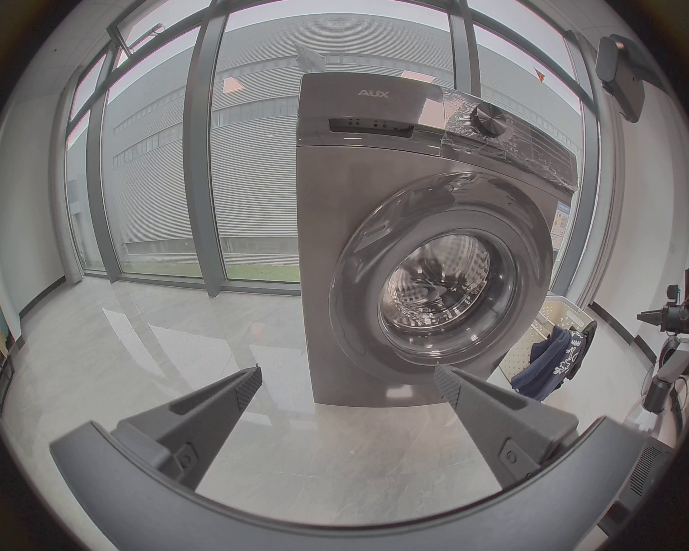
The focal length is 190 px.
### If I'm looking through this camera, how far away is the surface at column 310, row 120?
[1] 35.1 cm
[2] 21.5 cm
2

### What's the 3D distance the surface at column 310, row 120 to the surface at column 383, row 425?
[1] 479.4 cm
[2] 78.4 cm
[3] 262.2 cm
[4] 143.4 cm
2

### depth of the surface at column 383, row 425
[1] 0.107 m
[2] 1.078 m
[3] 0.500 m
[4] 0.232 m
3

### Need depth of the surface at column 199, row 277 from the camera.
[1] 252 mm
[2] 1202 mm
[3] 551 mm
2

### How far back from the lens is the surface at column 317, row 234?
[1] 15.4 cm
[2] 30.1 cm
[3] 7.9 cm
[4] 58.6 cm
2

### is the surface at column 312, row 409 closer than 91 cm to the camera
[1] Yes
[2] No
1

